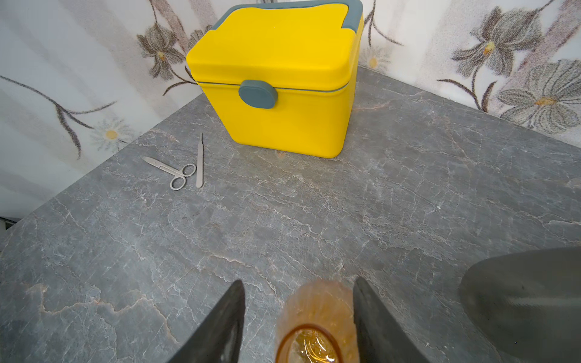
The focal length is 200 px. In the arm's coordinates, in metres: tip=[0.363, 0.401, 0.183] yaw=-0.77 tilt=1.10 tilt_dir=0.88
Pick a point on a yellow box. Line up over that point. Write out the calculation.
Yellow box: pixel (283, 94)
Spot straight below the gripper: (319, 319)
Offset right in the picture ≈ -0.023 m
Offset up in the picture ≈ 0.209 m
Picture right, in the arm's axes = (cos(yaw), sin(yaw)) = (cos(-0.77), sin(-0.77)) = (0.718, -0.696)
Picture up, in the arm's axes = (-sin(yaw), cos(yaw)) = (0.696, 0.718)
Move = offset right × picture right + offset up × picture up = -0.023 × (0.718, -0.696) + 0.209 × (0.696, 0.718) = (0.129, 0.166) m
New position = tip + move = (0.363, 0.401) + (0.129, 0.166) = (0.492, 0.567) m
Distance to move = √(0.129² + 0.166²) = 0.210 m
Lined up before the move (within 0.02 m)? 0.210 ≥ 0.02, so no
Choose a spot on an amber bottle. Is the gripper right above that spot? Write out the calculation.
Amber bottle: pixel (314, 314)
Spot straight below the gripper: (319, 319)
Offset right in the picture ≈ -0.006 m
Offset up in the picture ≈ 0.004 m
Picture right, in the arm's axes = (cos(yaw), sin(yaw)) = (cos(-0.77), sin(-0.77)) = (0.718, -0.696)
Picture up, in the arm's axes = (-sin(yaw), cos(yaw)) = (0.696, 0.718)
Move = offset right × picture right + offset up × picture up = -0.006 × (0.718, -0.696) + 0.004 × (0.696, 0.718) = (-0.002, 0.007) m
New position = tip + move = (0.363, 0.401) + (-0.002, 0.007) = (0.361, 0.408) m
Distance to move = √((-0.002)² + 0.007²) = 0.007 m
Lined up (within 0.02 m)? 0.007 < 0.02, so yes
